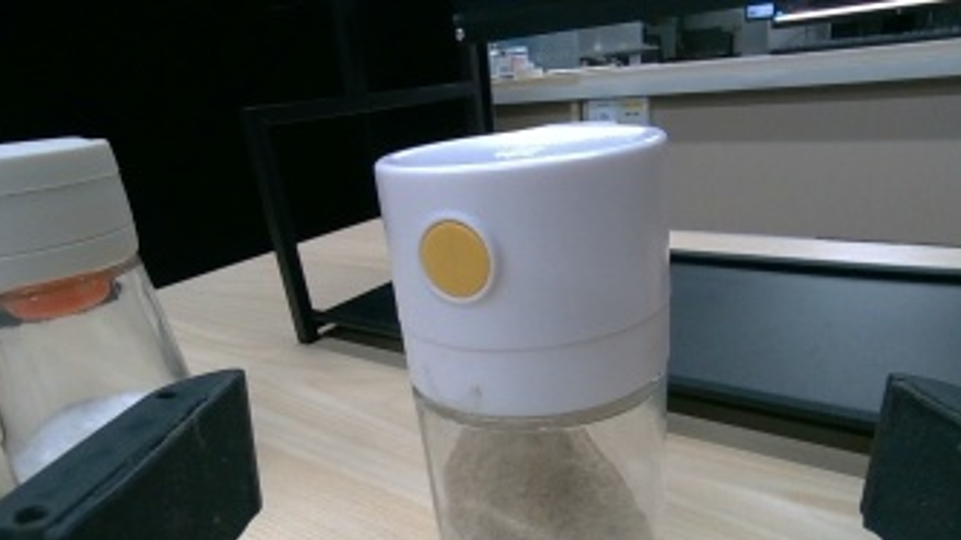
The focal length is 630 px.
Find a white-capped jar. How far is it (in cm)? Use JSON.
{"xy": [538, 391], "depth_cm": 11.6}
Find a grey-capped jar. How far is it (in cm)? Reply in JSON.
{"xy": [41, 290], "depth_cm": 18.1}
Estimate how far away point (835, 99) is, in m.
1.318
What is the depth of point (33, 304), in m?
0.181
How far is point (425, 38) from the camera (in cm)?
127.4
